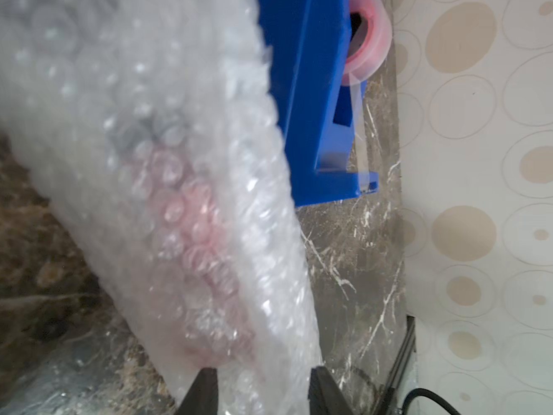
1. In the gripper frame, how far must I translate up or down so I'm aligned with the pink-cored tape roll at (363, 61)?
Up 9.3 centimetres
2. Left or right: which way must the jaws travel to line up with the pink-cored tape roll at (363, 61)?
Right
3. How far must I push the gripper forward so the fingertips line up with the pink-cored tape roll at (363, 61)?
12.2 centimetres
